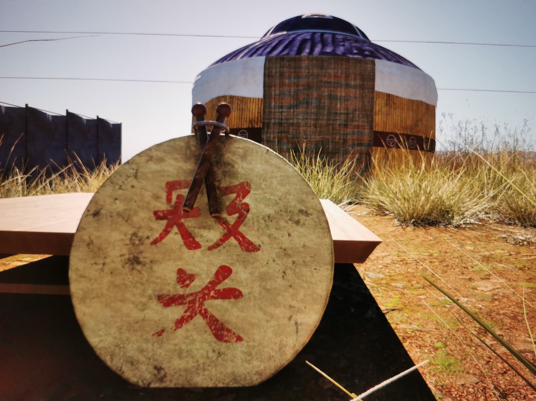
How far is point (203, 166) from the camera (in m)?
0.776
